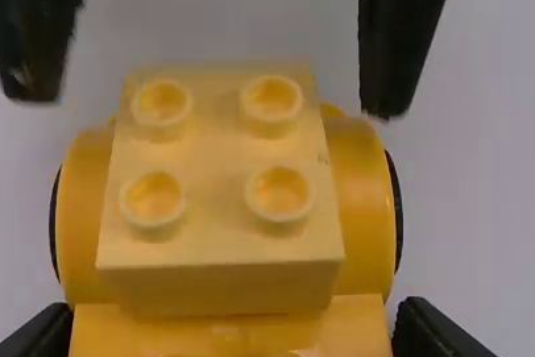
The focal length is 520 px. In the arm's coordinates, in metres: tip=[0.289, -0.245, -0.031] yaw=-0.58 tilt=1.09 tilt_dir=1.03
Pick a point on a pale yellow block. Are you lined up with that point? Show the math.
Pale yellow block: pixel (219, 179)
Where the gripper would land if it went straight down: (239, 329)
Offset right in the image ~ 0.000 m
Offset up in the image ~ 0.012 m
Image right, in the arm's axes = (cos(yaw), sin(yaw)) = (cos(-0.58), sin(-0.58)) = (0.836, -0.548)
Image up, in the arm's axes = (-sin(yaw), cos(yaw)) = (0.548, 0.836)
Move = offset right * image right + offset up * image up = 0.000 * (0.836, -0.548) + 0.012 * (0.548, 0.836) = (0.007, 0.010) m
Goal = tip + move = (0.289, -0.245) + (0.007, 0.010) = (0.296, -0.235) m
Distance to move = sqrt(0.007**2 + 0.010**2) = 0.012 m
Lined up (within 0.02 m)? 0.012 < 0.02, so yes
